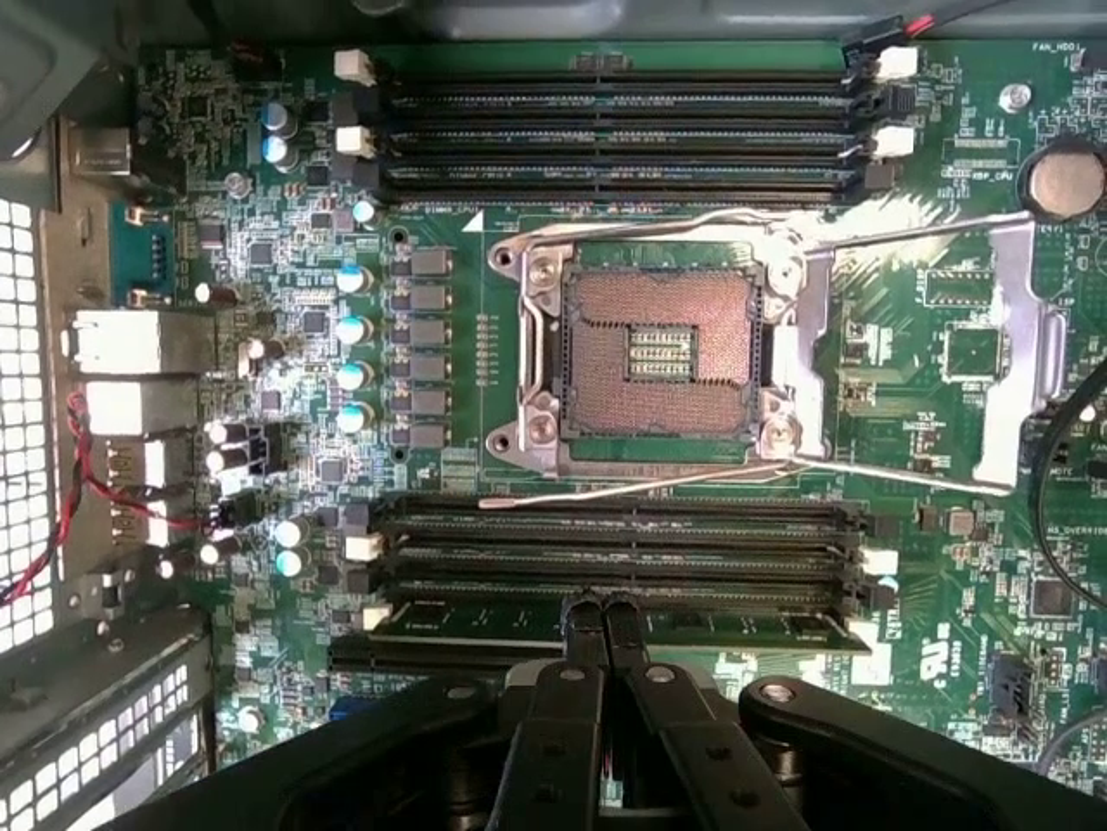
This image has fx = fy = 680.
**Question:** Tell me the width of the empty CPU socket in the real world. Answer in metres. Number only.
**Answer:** 0.056

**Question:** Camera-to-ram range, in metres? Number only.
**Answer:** 0.202

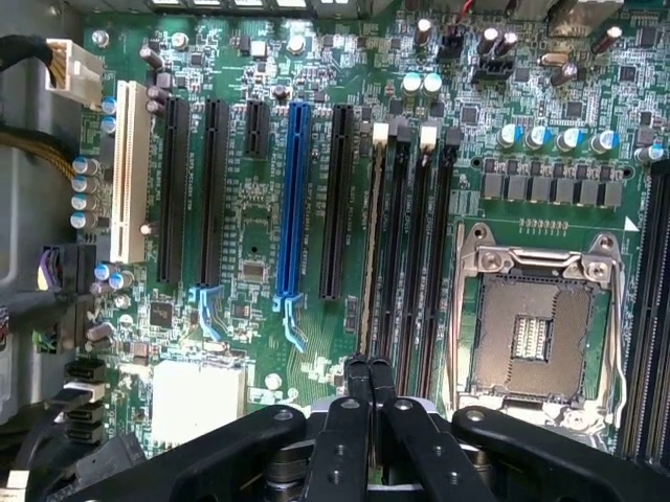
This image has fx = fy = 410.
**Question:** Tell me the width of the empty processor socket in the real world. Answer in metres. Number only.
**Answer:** 0.047

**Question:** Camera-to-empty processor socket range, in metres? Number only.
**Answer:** 0.191

